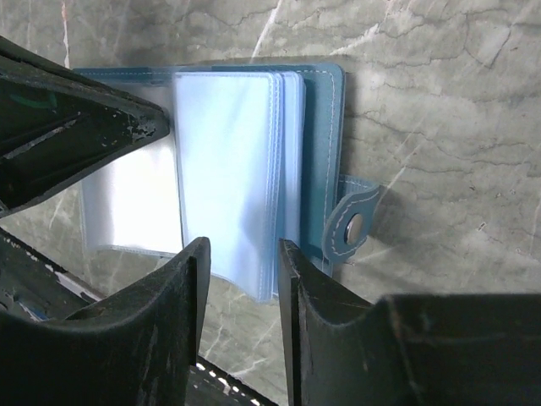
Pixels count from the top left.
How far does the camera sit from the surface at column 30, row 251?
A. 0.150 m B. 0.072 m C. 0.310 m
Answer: C
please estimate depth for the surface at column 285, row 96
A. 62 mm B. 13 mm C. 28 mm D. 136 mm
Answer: D
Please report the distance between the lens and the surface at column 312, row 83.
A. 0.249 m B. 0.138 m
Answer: B
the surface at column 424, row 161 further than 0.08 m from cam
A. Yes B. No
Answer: A
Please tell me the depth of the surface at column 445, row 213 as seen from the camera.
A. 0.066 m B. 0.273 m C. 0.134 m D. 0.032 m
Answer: C
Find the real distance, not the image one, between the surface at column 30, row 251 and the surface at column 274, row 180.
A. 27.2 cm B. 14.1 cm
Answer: A
